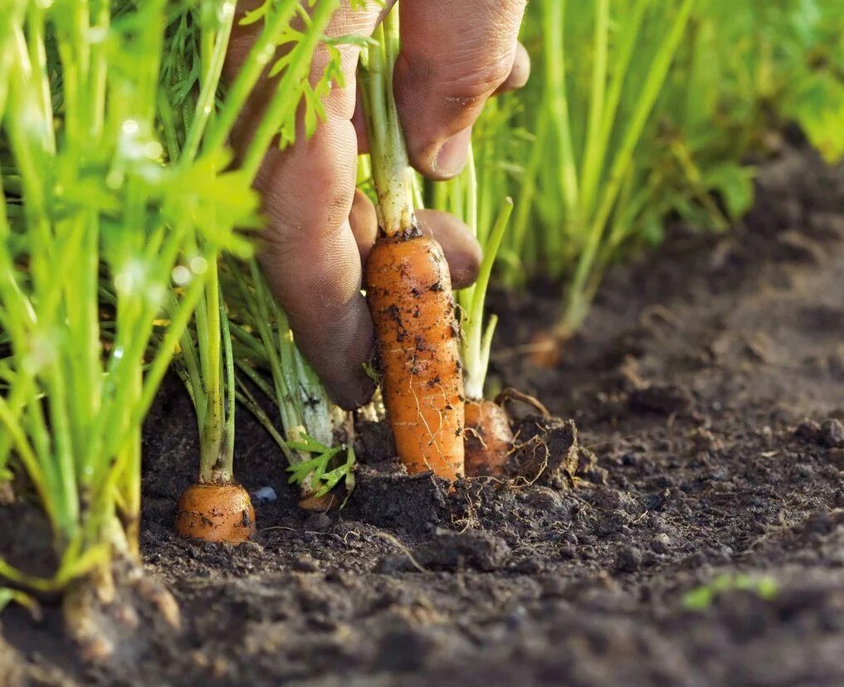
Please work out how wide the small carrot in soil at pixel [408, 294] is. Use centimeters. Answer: Roughly 1.9 cm.
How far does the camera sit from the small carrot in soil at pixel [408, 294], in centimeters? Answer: Roughly 35.0 cm.
